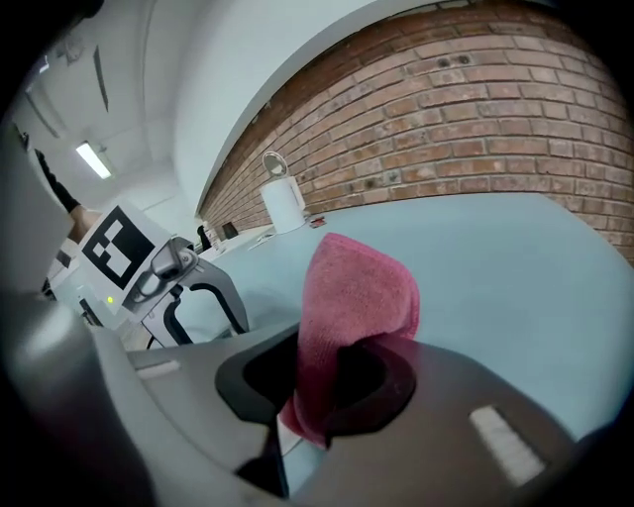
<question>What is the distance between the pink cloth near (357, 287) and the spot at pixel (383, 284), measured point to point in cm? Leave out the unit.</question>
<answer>1.4</answer>
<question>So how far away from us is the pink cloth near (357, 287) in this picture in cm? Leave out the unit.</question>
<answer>7.3</answer>
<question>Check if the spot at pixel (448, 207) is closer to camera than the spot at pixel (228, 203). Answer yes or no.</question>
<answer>yes</answer>
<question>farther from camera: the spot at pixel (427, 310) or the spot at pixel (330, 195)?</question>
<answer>spot at pixel (330, 195)</answer>
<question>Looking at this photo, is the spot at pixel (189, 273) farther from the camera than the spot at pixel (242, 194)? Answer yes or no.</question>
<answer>no</answer>
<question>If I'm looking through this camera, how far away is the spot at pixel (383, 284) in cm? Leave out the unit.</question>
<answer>7.3</answer>
